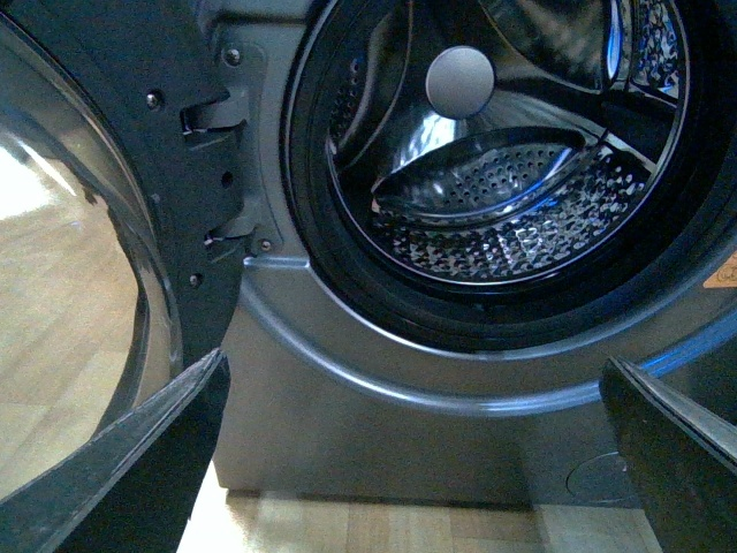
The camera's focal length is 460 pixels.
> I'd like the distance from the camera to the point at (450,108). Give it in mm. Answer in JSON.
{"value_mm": 774}
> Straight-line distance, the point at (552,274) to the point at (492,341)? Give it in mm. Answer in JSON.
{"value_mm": 107}
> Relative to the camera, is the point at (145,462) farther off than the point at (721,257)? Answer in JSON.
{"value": false}
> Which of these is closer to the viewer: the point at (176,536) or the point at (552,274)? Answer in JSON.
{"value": "point at (176,536)"}
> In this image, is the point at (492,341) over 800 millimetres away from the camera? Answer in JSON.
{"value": false}
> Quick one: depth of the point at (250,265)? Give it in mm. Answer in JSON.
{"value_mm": 417}
